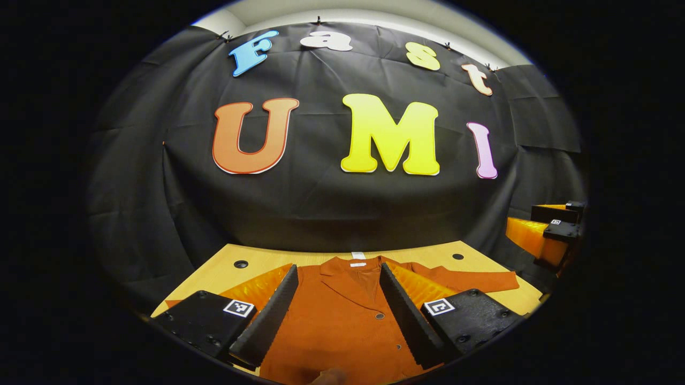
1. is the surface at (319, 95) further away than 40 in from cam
No
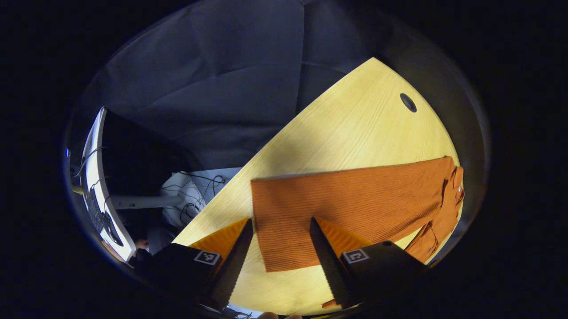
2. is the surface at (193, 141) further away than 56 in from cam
No
